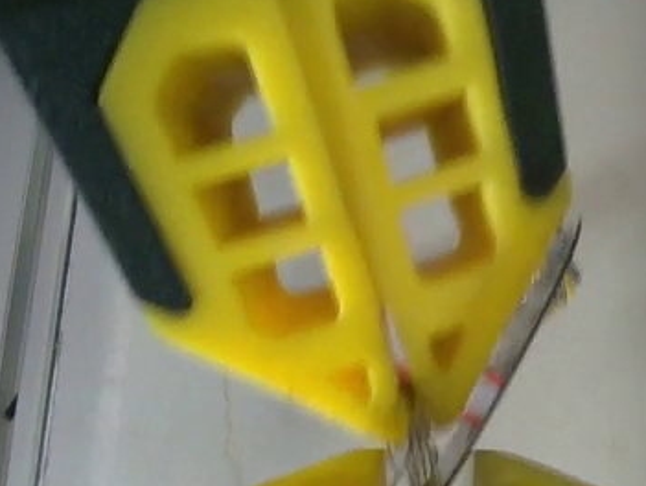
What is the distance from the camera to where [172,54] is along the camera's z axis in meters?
0.073

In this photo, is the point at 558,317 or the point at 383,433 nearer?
the point at 383,433

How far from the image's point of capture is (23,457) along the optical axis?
298 mm

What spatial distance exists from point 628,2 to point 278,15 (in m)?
0.300

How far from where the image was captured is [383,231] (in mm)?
83

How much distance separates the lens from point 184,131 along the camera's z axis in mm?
82

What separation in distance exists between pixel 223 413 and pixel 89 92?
236 mm

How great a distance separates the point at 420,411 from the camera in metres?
0.093

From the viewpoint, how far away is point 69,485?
0.965 ft

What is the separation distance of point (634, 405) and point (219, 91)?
255 mm

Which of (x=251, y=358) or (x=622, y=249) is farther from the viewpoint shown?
(x=622, y=249)

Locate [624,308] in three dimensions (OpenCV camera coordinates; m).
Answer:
(0.127, 0.028, 0.291)

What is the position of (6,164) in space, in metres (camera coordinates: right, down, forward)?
(-0.132, -0.033, 0.322)

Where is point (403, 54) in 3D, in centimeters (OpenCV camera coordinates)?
(1.0, -2.3, 8.7)

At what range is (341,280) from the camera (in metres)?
0.084

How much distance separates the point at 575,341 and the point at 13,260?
233 millimetres

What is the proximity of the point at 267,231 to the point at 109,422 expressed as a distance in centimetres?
23.8

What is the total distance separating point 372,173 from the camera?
0.080 meters

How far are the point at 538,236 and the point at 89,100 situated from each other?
0.052m

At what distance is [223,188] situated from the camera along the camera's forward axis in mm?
86

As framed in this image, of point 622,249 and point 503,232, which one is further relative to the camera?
point 622,249
